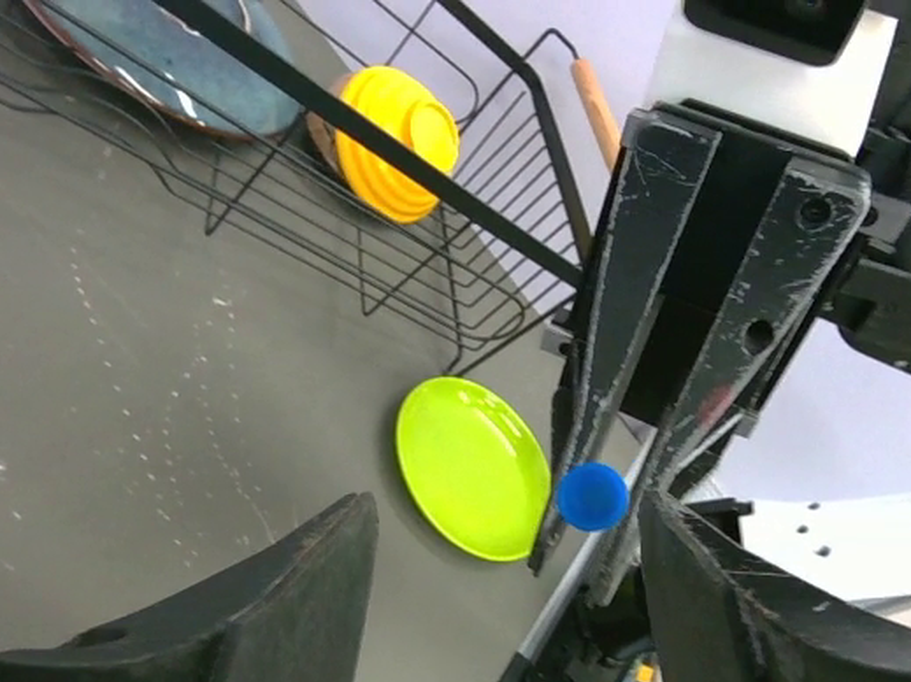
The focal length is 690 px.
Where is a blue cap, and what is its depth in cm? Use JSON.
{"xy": [592, 497], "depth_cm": 12.7}
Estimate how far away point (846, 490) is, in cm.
73.0
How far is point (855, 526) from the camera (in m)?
0.419
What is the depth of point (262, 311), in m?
0.470
